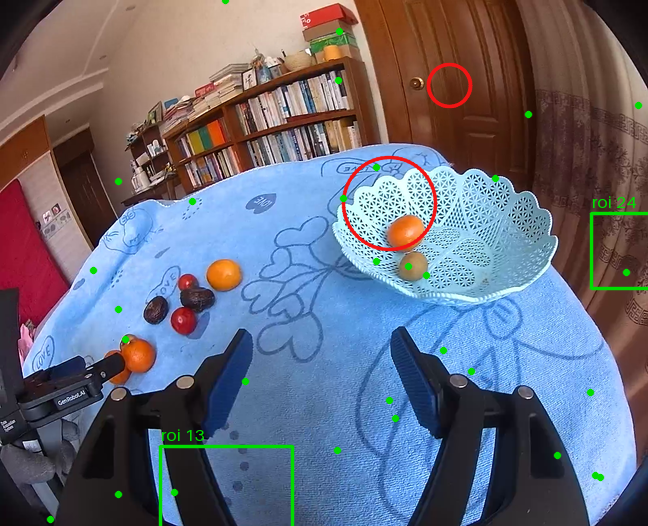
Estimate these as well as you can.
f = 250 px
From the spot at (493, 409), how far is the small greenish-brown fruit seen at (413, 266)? 16.1 centimetres
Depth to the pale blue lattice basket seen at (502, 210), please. 21.9 centimetres
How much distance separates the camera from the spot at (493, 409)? 5.8 centimetres
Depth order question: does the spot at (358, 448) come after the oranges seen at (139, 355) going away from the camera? No
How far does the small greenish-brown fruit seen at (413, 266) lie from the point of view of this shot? 21.0 centimetres
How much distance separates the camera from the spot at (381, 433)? 12.7 centimetres
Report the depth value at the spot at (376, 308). 20.7 centimetres
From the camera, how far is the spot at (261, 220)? 38.4 centimetres
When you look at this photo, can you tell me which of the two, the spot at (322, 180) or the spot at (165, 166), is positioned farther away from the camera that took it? The spot at (165, 166)
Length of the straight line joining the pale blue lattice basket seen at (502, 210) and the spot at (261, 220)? 34.0 centimetres
